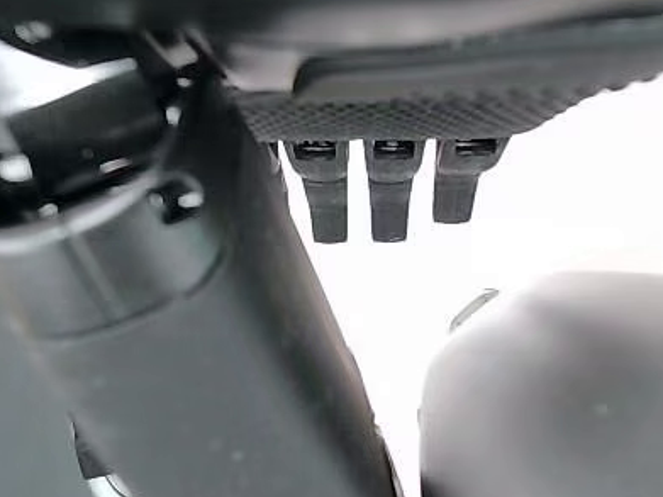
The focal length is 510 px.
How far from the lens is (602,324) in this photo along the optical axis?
137mm

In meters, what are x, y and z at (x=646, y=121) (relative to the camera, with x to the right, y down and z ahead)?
(0.329, -0.132, 0.544)

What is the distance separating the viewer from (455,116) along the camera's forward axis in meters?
0.085

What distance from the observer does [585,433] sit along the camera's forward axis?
0.104m

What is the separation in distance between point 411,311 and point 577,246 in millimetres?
189

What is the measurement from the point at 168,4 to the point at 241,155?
18 mm

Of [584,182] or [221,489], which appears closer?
[221,489]

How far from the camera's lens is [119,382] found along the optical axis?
0.201ft

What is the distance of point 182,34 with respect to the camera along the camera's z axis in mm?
55

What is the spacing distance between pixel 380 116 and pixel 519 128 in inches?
0.94

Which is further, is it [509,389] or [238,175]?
[509,389]

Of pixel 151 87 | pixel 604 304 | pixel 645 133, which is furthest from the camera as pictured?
pixel 645 133

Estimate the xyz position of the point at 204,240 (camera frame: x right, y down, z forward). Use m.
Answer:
(-0.014, -0.001, 0.057)

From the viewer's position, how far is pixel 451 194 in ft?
0.462

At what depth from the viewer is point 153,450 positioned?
0.224 ft

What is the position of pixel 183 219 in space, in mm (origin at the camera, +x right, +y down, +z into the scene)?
(-16, -3, 56)

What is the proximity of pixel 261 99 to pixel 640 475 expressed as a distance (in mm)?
89

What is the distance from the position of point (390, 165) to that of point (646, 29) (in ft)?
0.223

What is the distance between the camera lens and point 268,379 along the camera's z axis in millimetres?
68

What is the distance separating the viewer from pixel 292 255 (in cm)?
7.1

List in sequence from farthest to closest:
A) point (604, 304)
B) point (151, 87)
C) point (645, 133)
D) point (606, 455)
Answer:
point (645, 133) → point (604, 304) → point (606, 455) → point (151, 87)

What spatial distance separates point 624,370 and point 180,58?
0.113 metres
